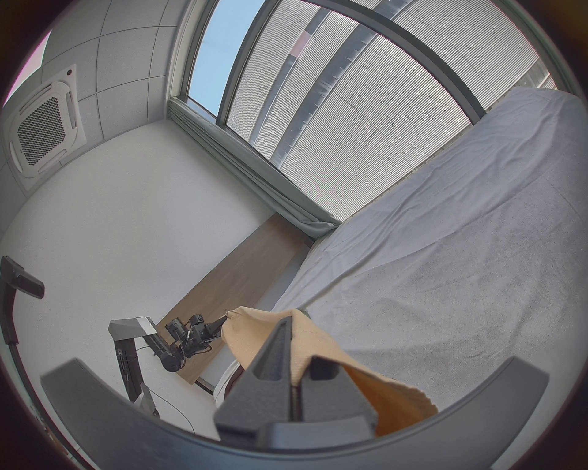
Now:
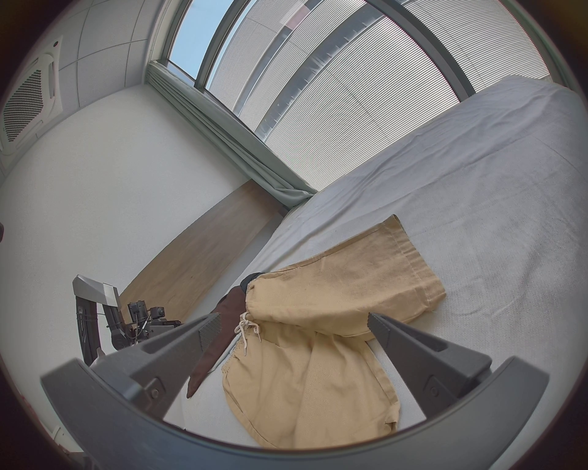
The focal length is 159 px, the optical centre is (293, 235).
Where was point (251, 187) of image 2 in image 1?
[277, 220]
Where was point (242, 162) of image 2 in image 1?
[268, 197]
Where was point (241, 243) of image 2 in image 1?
[271, 275]
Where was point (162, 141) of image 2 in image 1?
[189, 178]
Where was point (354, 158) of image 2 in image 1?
[375, 189]
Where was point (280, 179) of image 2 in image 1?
[305, 212]
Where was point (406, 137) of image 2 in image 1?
[425, 168]
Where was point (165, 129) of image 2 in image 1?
[191, 166]
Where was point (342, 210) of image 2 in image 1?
[372, 251]
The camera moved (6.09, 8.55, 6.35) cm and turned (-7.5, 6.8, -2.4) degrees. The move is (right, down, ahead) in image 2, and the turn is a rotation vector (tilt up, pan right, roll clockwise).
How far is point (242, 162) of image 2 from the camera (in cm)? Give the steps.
In image 1: (268, 197)
Lens distortion: too large to triangulate
Depth ≈ 125.0 cm
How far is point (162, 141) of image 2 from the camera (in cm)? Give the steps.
In image 1: (189, 178)
Lens distortion: too large to triangulate
Depth ≈ 102.3 cm
